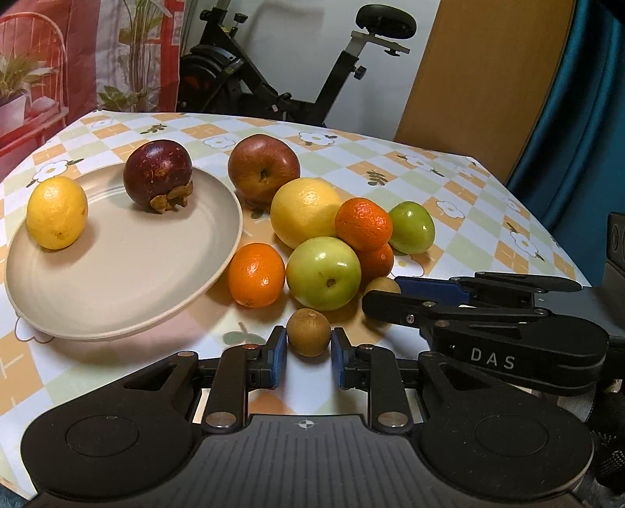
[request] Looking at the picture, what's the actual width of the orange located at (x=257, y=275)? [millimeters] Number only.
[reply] 35
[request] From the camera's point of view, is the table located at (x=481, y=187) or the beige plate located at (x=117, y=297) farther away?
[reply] table
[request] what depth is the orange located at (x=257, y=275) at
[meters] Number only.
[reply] 0.167
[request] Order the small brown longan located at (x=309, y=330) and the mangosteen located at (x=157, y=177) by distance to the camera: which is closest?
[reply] small brown longan
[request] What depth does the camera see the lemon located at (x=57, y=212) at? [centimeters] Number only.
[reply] 14.6
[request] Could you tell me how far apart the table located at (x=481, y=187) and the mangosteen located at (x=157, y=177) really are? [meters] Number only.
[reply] 0.514
